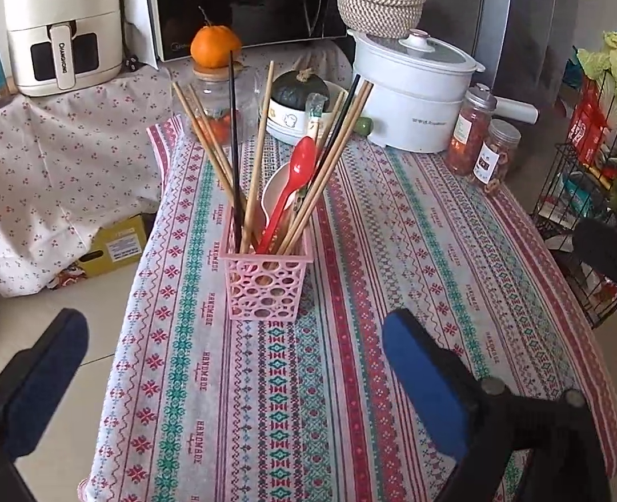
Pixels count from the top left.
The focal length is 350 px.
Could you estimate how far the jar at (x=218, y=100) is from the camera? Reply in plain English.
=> Relative to the camera, the jar at (x=218, y=100) sits at a depth of 20.3 inches.
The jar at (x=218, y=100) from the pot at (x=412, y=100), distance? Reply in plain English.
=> Measured in 3D, the distance from the jar at (x=218, y=100) to the pot at (x=412, y=100) is 12.5 inches.
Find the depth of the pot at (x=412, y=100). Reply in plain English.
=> The picture puts the pot at (x=412, y=100) at a depth of 20.2 inches.
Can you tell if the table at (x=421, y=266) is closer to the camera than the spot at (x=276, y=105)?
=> yes
